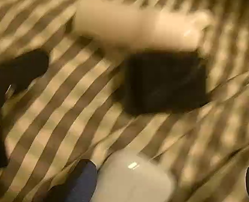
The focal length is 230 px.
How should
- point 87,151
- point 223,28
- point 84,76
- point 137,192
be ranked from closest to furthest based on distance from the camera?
point 137,192 → point 87,151 → point 84,76 → point 223,28

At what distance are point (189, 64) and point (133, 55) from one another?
0.042m

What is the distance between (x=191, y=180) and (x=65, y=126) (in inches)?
3.82

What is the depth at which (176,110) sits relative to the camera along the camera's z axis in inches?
6.95

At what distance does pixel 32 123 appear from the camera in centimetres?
16.1

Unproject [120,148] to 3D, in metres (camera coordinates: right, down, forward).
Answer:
(-0.004, 0.032, 0.155)

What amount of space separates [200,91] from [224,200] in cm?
8.6

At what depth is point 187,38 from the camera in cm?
16.1

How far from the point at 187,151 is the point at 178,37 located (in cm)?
8.3

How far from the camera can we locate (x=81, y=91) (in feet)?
0.604

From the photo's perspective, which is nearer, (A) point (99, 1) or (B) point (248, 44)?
(A) point (99, 1)

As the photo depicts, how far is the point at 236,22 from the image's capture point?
0.722 ft

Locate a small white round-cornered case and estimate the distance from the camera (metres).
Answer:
(132, 193), 0.135 metres

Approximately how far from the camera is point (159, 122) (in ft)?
0.564

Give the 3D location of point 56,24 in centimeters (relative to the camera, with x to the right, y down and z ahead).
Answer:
(-6.1, -6.4, 18.6)

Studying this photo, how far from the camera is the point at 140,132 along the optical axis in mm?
165

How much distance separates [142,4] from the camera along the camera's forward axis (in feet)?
0.767

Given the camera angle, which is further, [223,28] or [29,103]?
[223,28]
